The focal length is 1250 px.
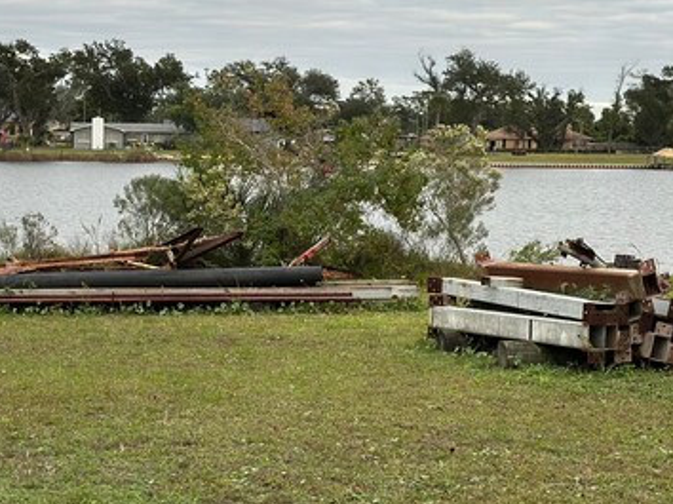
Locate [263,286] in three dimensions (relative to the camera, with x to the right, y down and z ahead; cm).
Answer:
(-93, 43, 1586)

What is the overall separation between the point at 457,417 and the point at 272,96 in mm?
13212

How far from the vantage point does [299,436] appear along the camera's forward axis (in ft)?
26.0

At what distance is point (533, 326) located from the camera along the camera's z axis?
10.9 m

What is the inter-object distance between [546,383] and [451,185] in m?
11.6

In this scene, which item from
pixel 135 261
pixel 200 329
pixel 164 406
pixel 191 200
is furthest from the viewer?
pixel 191 200

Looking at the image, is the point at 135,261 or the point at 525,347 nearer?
the point at 525,347

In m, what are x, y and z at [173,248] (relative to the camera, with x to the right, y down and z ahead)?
(-2.12, -0.05, 16.33)

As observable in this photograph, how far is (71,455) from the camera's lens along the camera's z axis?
7.41 metres

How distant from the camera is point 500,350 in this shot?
10948 millimetres

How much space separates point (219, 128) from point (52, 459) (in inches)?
529

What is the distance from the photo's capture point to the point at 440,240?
21.3 metres

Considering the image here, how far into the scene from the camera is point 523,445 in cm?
782

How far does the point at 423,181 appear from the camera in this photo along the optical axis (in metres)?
19.3

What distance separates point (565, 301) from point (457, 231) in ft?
34.4

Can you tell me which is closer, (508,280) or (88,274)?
(508,280)

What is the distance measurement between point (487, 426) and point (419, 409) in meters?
0.71

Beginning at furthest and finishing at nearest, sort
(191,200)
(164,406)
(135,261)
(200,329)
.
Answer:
(191,200) > (135,261) > (200,329) > (164,406)

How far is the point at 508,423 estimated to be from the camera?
333 inches

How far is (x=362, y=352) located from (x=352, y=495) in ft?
16.6

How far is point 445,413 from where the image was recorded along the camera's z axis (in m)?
8.74

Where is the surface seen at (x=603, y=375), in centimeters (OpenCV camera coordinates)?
(220, 102, 1038)
